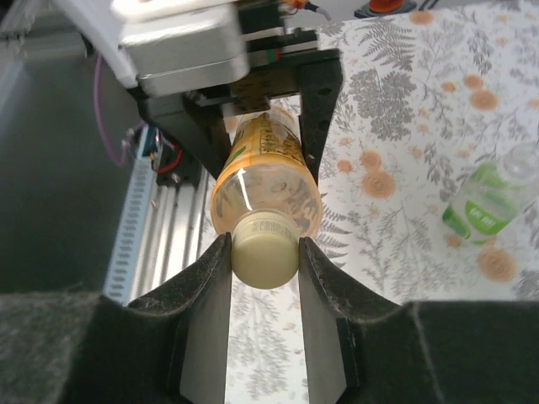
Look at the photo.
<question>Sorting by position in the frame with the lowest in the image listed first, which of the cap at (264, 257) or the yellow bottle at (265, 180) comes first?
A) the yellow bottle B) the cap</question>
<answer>B</answer>
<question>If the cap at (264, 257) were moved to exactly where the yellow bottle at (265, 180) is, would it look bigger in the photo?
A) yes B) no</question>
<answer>B</answer>
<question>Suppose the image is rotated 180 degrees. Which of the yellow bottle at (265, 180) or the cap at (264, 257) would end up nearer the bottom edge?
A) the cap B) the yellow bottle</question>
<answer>B</answer>
